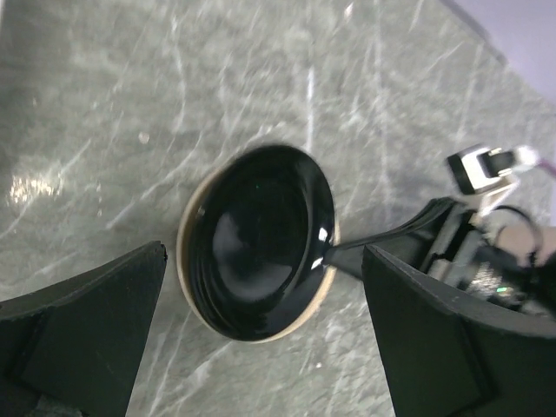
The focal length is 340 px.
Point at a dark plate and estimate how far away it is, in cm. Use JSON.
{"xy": [261, 236], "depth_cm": 27.1}
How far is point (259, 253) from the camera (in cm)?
27.0
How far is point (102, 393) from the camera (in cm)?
9.7
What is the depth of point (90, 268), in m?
0.218
